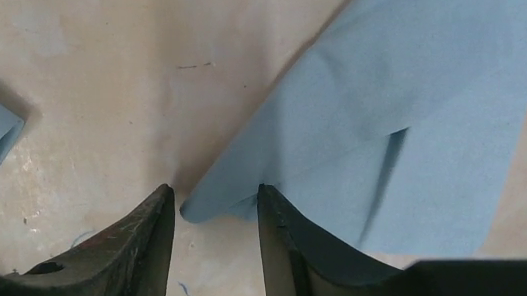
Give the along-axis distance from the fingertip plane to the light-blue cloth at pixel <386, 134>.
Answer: 0.4 inches
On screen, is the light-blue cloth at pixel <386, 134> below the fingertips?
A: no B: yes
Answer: A: no
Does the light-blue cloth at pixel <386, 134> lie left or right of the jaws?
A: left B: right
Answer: B: right
